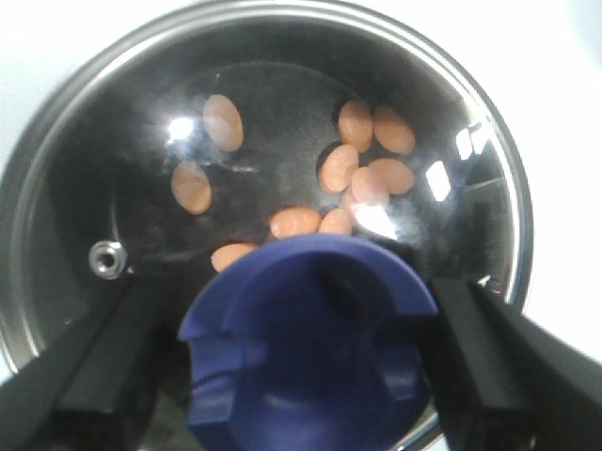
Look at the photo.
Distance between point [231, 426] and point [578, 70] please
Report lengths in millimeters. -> about 249 mm
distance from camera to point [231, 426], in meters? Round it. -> about 0.09 m
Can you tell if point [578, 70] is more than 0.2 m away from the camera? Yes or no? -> yes
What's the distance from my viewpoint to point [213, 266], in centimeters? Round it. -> about 23 cm
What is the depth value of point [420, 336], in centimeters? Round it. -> about 10 cm
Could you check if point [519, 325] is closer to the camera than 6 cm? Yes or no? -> no
